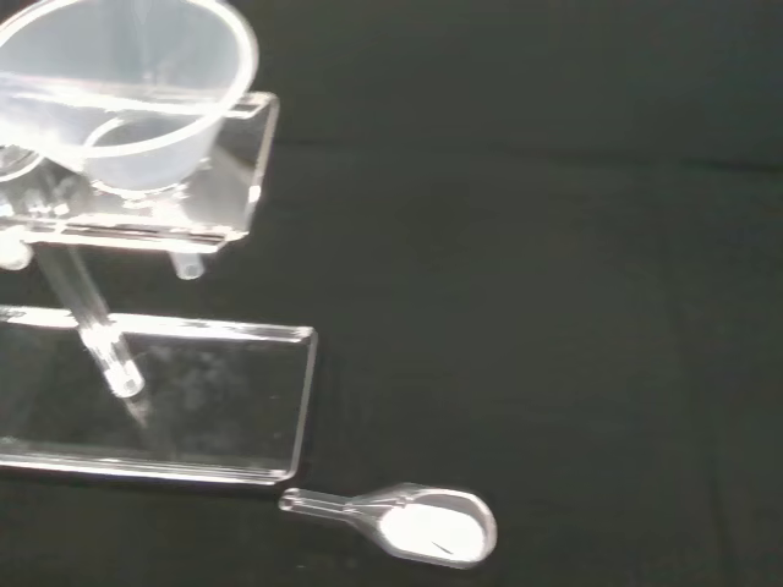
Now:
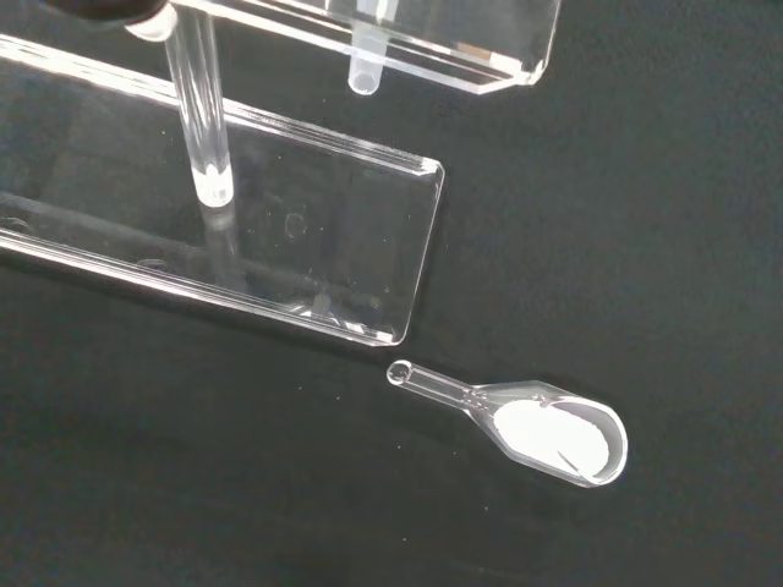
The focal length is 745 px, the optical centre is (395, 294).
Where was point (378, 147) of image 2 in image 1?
[259, 326]
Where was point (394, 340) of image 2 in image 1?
[285, 474]
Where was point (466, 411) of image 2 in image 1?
[350, 521]
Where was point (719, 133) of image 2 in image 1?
[538, 264]
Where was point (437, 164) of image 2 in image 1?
[311, 329]
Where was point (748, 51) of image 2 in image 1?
[552, 199]
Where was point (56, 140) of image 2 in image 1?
[2, 372]
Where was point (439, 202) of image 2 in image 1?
[316, 359]
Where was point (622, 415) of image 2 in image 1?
[488, 500]
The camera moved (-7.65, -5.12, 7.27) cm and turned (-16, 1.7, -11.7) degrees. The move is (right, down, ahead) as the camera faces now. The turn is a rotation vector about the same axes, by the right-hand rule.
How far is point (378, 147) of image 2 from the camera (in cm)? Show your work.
In image 1: (259, 326)
Lens distortion: small
Without the rotation = (259, 326) rotated by (16, -1.7, 11.7) degrees = (249, 83)
Parallax in x = 249 - 378 = -129 px
Pixels from centre = 249 - 395 = -146 px
Depth = (focal length × move right - pixels from centre × move ahead) / parallax = (745 × (-7.65) - (-146) × 7.27) / (-129) = (-5699.25 - (-1061.42)) / (-129) = -4637.83 / (-129) = 36.0 cm
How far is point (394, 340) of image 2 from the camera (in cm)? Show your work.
In image 1: (285, 474)
Lens distortion: small
Without the rotation = (285, 474) rotated by (16, -1.7, 11.7) degrees = (252, 237)
Parallax in x = 252 - 394 = -142 px
Pixels from centre = 252 - 395 = -143 px
Depth = (focal length × move right - pixels from centre × move ahead) / parallax = (745 × (-7.65) - (-143) × 7.27) / (-142) = (-5699.25 - (-1039.61)) / (-142) = -4659.64 / (-142) = 32.8 cm
